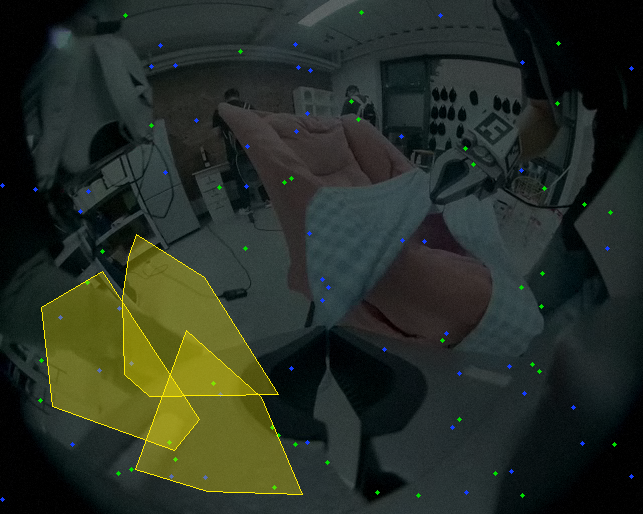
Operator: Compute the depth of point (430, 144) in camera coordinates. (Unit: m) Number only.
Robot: 2.06
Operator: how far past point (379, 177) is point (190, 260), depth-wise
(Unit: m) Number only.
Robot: 0.61
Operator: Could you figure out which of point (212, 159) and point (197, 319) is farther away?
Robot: point (212, 159)
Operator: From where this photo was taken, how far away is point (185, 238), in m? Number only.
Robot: 1.57
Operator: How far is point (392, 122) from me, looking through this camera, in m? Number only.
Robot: 2.34
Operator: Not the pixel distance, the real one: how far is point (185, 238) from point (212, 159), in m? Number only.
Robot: 1.31
